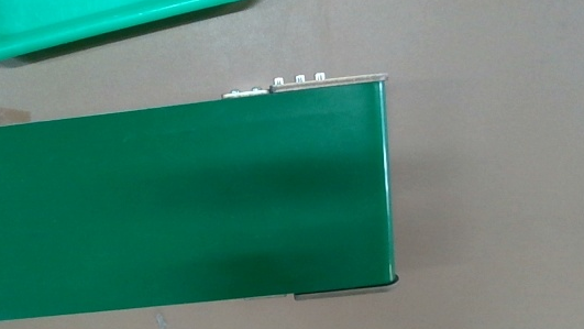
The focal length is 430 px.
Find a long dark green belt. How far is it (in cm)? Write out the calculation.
Pixel: (238, 197)
Endpoints: (146, 110), (163, 303)
Size in the image = sqrt((163 - 146)^2 + (303 - 110)^2) = 194 px
True size: about 14.5 cm
Distance from the camera = focal length * true size / size in the image = 430 * 14.5 / 194 = 32.1 cm
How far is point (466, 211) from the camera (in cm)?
38.1
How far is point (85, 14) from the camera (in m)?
0.342
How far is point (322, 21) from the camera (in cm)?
34.4
